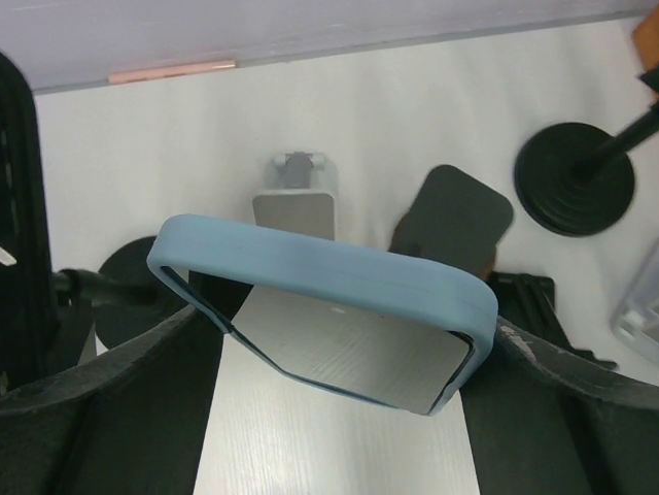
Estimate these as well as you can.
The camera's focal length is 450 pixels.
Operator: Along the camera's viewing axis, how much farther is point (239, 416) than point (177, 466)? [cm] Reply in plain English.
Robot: From the camera, point (239, 416) is more distant than point (177, 466) by 27.1 centimeters.
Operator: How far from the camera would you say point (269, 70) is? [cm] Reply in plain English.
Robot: The estimated depth of point (269, 70) from the camera is 45.2 centimeters.
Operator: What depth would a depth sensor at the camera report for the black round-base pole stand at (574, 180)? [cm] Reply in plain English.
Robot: The z-distance from the camera to the black round-base pole stand at (574, 180) is 40.2 centimeters.
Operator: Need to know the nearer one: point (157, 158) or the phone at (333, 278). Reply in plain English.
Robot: Between point (157, 158) and the phone at (333, 278), the lens is nearest to the phone at (333, 278).
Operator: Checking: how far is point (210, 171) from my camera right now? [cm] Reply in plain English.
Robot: The image puts point (210, 171) at a depth of 42.7 centimeters.
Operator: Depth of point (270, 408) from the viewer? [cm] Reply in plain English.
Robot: Measured from the camera, point (270, 408) is 37.6 centimeters away.
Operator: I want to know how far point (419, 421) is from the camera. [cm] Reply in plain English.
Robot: Point (419, 421) appears at a camera distance of 37.2 centimeters.
